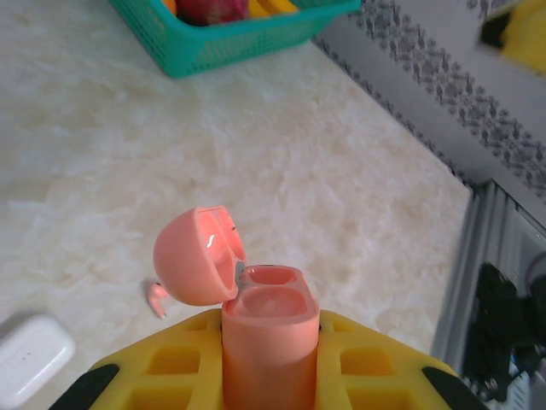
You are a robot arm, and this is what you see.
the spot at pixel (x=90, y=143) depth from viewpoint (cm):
34
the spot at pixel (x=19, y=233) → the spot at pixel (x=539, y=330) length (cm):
58
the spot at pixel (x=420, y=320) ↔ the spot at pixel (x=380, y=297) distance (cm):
7
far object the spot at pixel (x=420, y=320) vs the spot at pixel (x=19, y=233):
spot at pixel (x=420, y=320)
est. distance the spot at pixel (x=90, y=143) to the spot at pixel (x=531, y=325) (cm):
57
